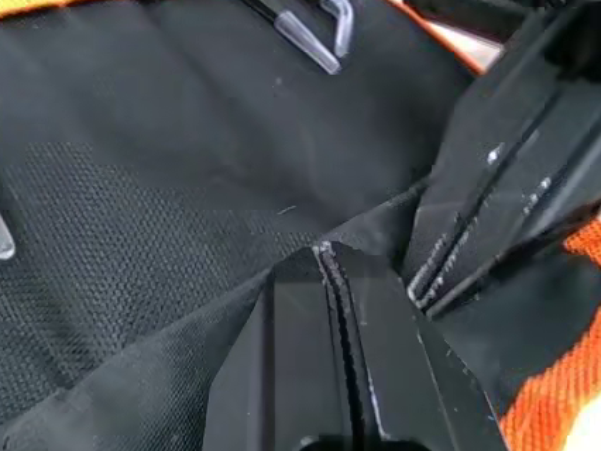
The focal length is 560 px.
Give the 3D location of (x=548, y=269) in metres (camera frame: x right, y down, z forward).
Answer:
(0.049, 0.009, 0.113)

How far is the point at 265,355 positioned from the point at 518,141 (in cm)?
6.9

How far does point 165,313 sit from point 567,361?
7.0 centimetres

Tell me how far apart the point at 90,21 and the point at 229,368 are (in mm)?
109

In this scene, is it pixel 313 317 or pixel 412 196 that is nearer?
pixel 313 317

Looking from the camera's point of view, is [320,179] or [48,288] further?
[320,179]

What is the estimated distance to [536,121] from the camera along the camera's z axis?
0.11m

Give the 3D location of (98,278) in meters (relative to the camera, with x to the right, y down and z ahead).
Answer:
(-0.036, 0.009, 0.097)

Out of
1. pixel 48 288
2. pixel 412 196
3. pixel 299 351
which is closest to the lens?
pixel 299 351

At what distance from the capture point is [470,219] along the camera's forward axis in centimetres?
10.5

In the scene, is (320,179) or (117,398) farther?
(320,179)

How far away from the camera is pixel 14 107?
118mm

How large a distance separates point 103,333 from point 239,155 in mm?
50

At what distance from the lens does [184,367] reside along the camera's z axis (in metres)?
0.09

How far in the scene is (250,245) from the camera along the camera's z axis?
10.8cm

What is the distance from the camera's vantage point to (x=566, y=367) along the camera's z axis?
0.10 m

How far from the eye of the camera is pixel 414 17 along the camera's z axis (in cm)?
17.4

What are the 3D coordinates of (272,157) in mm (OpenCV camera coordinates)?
(-6, -15, 125)

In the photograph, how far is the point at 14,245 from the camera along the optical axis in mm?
98

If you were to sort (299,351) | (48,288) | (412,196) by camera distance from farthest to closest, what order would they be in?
1. (412,196)
2. (48,288)
3. (299,351)

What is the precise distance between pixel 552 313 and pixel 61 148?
101mm

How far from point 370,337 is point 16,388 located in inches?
2.20

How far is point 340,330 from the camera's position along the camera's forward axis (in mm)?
74
